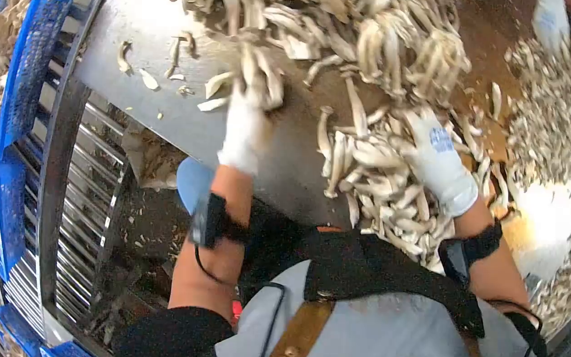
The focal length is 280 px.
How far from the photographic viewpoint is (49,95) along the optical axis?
560 millimetres

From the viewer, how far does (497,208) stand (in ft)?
1.574

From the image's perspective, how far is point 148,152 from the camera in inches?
38.58

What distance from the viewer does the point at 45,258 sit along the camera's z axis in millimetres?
759

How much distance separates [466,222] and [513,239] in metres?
0.369

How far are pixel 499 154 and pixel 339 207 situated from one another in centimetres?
37.1

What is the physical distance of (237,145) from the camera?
0.383 metres

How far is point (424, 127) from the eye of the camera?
13.06 inches

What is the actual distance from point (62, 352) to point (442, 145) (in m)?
1.419

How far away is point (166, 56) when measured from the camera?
19.63 inches

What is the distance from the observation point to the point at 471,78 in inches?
17.15

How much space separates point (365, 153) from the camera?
0.477 m

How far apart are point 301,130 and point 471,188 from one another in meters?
0.316

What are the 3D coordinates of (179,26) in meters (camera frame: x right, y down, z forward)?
(-0.212, -0.311, 0.479)

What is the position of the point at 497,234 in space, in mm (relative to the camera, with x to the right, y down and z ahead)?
(293, 79, 295)

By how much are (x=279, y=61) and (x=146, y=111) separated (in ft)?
1.003

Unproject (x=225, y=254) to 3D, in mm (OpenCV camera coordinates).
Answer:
(-79, 102, 357)
